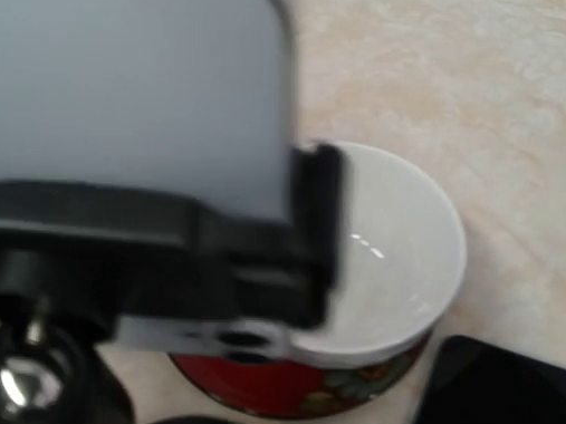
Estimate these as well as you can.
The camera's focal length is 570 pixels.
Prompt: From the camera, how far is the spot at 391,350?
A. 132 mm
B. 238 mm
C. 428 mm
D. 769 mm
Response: B

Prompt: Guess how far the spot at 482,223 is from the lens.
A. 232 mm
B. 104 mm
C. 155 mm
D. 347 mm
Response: D

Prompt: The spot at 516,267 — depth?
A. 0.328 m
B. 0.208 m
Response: A

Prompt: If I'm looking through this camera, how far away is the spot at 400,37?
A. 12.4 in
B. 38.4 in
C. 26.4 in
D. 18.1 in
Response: D

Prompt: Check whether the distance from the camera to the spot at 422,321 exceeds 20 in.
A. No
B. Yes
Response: A

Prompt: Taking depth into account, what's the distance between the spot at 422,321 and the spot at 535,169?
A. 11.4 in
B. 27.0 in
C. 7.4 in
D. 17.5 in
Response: C

